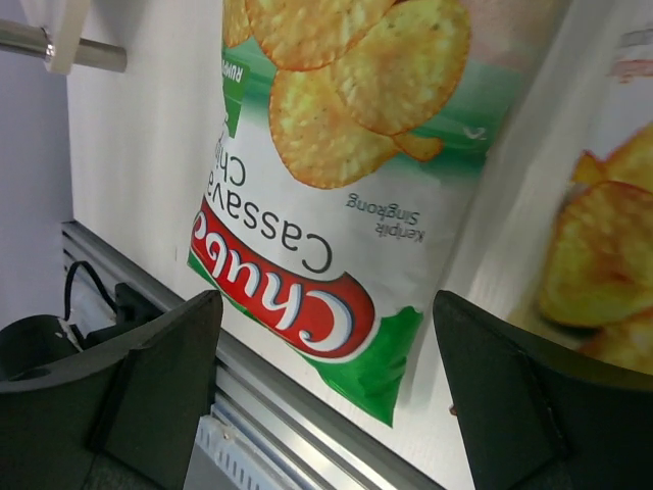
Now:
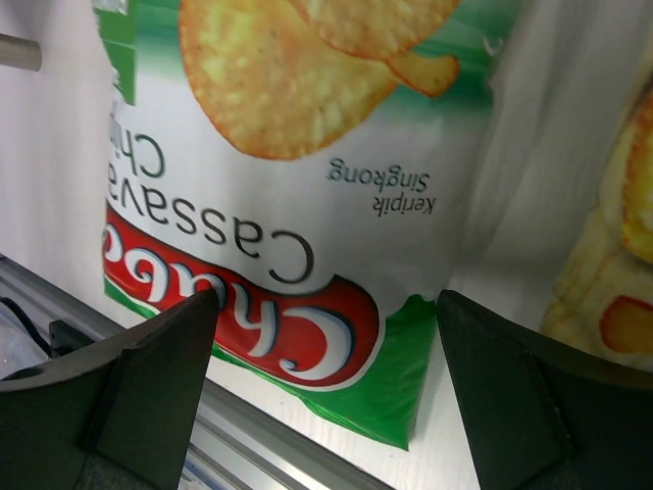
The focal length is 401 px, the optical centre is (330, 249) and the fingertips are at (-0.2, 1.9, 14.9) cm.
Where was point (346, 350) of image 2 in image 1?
[347, 331]
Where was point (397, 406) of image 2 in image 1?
[381, 387]
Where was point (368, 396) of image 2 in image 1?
[360, 374]
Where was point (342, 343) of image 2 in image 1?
[344, 324]
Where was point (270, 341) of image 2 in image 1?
[294, 315]
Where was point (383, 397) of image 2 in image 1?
[371, 377]
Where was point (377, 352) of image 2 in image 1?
[370, 340]
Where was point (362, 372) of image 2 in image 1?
[358, 352]
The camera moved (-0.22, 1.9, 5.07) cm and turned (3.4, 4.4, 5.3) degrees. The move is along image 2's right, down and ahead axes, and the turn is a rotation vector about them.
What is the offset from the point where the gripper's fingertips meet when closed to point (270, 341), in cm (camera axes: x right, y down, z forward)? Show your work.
Same point in image 1: (294, 315)
Lens distortion: small
Without the rotation = (294, 315) rotated by (-3.4, -4.4, -5.3) degrees = (270, 345)
Disparity in y = 345 - 341 = 4 px, too small to triangulate
Estimated depth ≈ 14.0 cm
Right of the camera = (x - centre x) × depth / focal length = (270 - 330) × 14.0 / 401 = -2.1 cm
Down from the camera = (y - centre y) × depth / focal length = (341 - 249) × 14.0 / 401 = 3.2 cm
Offset = (right, down, depth) - fingertips = (-2.1, 3.2, 14.0) - (-0.2, 1.9, 14.9) = (-1.9, 1.3, -0.9) cm
If I closed now, would that point be between the fingertips? yes
